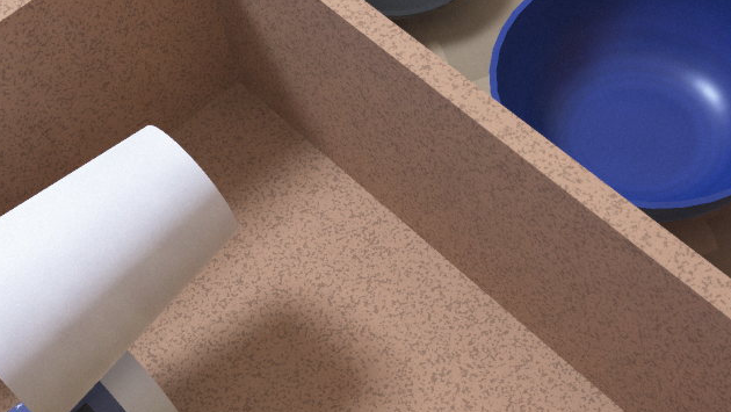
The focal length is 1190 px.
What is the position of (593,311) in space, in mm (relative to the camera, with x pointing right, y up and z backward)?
(82, -38, -426)

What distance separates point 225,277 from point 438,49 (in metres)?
0.156

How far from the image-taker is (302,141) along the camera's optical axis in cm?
54.8

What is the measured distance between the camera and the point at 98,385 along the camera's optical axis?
43.9 cm

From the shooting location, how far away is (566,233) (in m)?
0.403

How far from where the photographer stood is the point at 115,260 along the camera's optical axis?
1.310ft

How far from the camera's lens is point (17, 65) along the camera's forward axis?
464 mm

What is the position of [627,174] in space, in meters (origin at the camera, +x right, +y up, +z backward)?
(0.115, 0.014, -0.522)

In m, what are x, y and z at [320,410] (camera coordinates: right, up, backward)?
(-0.018, -0.082, -0.476)

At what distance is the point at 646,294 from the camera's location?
0.386m

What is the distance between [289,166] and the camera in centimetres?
54.1

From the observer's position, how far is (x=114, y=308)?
40.1cm

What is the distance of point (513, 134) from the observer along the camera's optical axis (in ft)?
1.303
